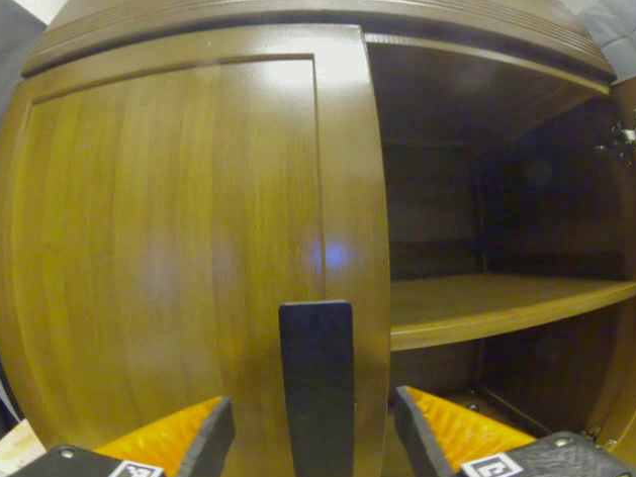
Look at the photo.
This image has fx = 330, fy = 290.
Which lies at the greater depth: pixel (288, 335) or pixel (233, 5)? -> Pixel (233, 5)
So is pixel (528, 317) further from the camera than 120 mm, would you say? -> Yes
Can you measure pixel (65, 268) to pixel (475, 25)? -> ~352 mm
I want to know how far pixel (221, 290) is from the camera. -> ~164 mm
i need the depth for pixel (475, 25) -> ~181 mm
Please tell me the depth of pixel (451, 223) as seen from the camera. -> ~536 mm
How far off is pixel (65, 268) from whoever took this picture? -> ~152 mm
